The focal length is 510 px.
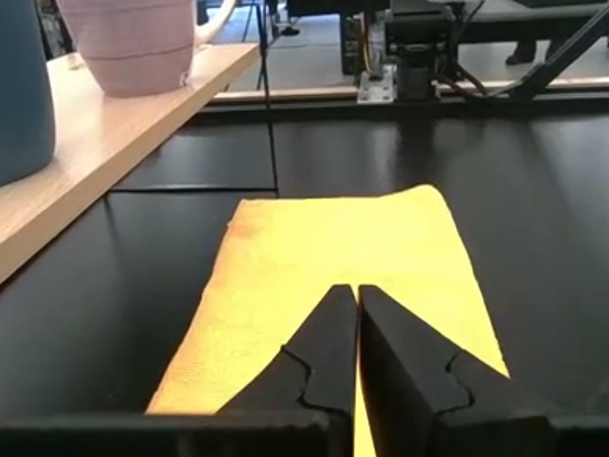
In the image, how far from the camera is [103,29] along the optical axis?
28.6 cm

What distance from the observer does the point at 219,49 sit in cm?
44.7

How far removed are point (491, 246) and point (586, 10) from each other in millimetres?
852

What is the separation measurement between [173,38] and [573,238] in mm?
326

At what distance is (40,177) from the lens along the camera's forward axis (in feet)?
0.688

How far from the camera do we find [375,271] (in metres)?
0.371

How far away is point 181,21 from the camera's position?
30.4 cm

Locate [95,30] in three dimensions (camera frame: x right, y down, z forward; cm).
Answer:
(-11.9, -11.2, 28.7)

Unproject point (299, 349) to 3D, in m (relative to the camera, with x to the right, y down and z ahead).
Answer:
(-0.001, 0.018, 0.075)

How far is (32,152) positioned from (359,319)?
179 mm

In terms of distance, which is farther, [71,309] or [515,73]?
[515,73]

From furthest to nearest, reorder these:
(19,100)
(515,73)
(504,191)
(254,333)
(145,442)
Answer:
(515,73), (504,191), (254,333), (19,100), (145,442)

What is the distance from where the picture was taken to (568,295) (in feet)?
1.101

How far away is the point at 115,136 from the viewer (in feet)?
0.820

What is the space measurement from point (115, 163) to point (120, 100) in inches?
3.88

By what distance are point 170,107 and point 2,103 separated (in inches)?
4.27

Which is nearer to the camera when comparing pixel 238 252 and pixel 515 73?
pixel 238 252

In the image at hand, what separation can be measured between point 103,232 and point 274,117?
33.9 centimetres

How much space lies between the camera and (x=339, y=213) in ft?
1.492

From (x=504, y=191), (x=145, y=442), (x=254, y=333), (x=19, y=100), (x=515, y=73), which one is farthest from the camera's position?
(x=515, y=73)

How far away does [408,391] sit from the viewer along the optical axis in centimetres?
6.7

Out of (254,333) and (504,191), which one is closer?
(254,333)

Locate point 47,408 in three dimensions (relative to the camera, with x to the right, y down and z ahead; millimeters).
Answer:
(-146, 102, 290)
